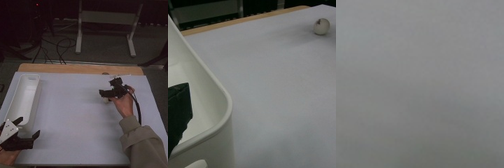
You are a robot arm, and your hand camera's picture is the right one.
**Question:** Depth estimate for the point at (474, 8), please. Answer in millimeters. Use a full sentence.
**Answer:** The range from the camera to the point at (474, 8) is 261 millimeters.

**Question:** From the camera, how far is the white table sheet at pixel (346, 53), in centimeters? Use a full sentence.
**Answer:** The white table sheet at pixel (346, 53) lies at roughly 23.5 centimeters from the camera.

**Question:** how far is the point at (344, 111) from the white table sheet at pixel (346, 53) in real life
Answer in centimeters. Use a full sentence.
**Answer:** The white table sheet at pixel (346, 53) and the point at (344, 111) sit about 4.4 centimeters from each other.

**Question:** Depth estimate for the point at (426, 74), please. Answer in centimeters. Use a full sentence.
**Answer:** The estimated depth of the point at (426, 74) from the camera is 22.9 centimeters.

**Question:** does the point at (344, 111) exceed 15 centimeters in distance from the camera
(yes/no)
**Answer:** yes

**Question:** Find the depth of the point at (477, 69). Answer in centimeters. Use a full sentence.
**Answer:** Along the camera's viewing axis, the point at (477, 69) is 23.3 centimeters out.

